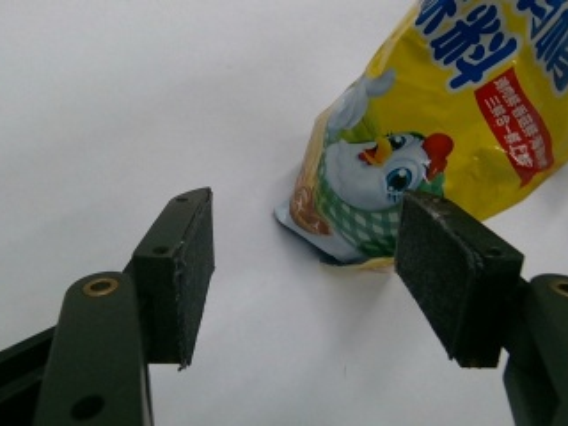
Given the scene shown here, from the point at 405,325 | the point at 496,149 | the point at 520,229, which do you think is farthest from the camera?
the point at 520,229

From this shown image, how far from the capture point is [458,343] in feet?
0.259

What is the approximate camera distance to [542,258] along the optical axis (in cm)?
25.9

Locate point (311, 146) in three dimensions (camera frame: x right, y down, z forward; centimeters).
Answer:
(1.3, -3.2, 18.8)

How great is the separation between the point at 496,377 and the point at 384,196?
0.133 metres

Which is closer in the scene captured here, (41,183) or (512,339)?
(512,339)

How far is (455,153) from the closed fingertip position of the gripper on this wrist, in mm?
56

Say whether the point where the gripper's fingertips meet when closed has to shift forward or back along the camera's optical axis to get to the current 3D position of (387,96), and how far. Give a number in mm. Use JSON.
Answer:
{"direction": "forward", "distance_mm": 30}

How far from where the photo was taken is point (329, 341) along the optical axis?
18.3cm

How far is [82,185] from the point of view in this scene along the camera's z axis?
0.182m

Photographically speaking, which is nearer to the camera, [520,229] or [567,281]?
[567,281]

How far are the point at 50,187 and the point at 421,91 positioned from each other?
0.166 m

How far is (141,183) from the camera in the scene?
193 millimetres

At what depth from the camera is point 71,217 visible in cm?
17.4

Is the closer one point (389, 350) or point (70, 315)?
point (70, 315)

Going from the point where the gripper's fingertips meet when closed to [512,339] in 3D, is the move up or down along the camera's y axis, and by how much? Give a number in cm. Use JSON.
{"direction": "down", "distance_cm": 2.2}

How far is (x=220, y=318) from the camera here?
0.173 m

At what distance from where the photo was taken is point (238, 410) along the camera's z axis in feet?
0.514

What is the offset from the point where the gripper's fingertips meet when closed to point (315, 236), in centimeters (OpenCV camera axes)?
(0.9, 0.9, 6.8)

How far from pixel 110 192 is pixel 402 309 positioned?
0.160 metres

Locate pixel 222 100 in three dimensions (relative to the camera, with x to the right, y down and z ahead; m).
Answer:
(-0.038, -0.070, 0.237)

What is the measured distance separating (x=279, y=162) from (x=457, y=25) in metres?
0.120

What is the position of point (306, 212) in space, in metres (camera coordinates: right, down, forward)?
(0.010, 0.000, 0.178)

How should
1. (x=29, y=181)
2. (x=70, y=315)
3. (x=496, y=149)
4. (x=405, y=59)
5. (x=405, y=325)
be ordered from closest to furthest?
(x=70, y=315) → (x=496, y=149) → (x=405, y=59) → (x=29, y=181) → (x=405, y=325)

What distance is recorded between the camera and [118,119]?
0.679 feet

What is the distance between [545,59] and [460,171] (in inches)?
1.45

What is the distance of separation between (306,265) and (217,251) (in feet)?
0.151
